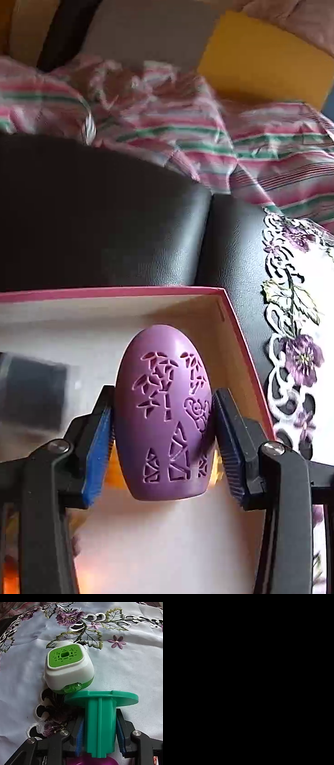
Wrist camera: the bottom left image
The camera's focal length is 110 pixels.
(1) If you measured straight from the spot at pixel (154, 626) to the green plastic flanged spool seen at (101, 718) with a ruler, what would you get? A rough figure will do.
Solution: 9 inches
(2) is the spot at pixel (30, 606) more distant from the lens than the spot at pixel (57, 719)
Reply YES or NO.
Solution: YES
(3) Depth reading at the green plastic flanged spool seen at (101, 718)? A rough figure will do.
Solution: 4 inches
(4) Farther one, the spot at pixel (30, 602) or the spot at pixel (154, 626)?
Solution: The spot at pixel (30, 602)
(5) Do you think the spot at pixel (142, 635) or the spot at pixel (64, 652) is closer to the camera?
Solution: The spot at pixel (64, 652)
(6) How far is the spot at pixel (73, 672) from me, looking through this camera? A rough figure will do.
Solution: 4 inches
